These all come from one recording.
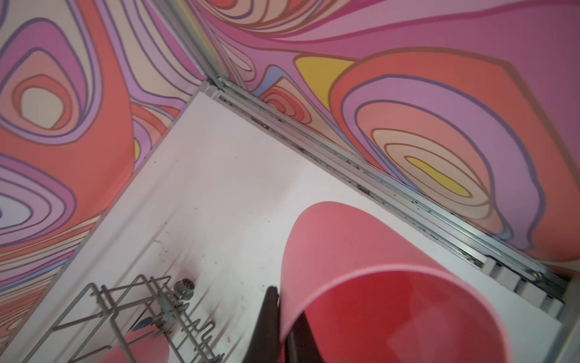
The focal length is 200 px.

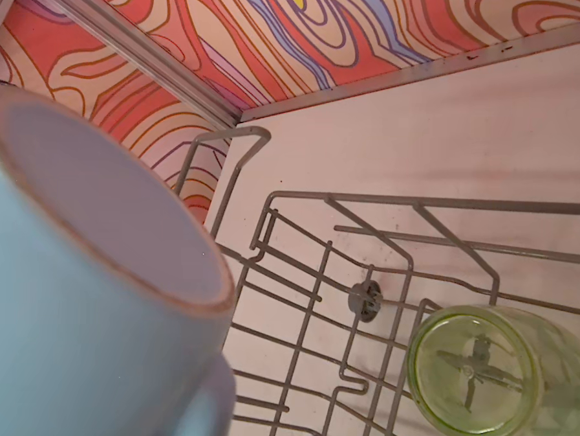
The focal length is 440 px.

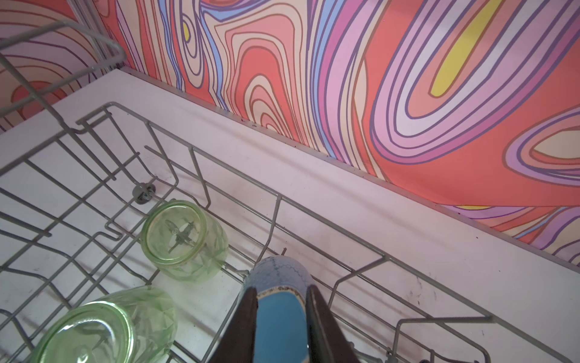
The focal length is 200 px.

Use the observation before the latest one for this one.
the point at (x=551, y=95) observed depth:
40.4 cm
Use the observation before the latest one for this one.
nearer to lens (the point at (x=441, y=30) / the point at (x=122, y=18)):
the point at (x=441, y=30)
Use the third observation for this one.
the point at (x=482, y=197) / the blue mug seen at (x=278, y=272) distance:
46.6 cm
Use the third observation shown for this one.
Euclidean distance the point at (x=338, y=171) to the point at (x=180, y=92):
45.2 cm
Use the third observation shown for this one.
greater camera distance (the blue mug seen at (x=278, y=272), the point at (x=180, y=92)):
the point at (x=180, y=92)
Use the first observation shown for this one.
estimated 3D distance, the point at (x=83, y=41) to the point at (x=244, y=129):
29.1 cm
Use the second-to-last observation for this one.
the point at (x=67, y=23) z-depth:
57.7 cm
